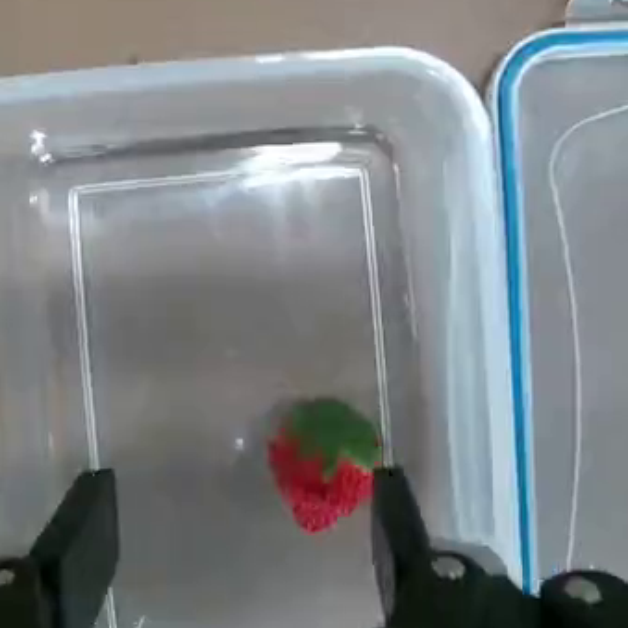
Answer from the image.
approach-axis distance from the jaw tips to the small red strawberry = 1.7 inches.
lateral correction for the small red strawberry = Right.
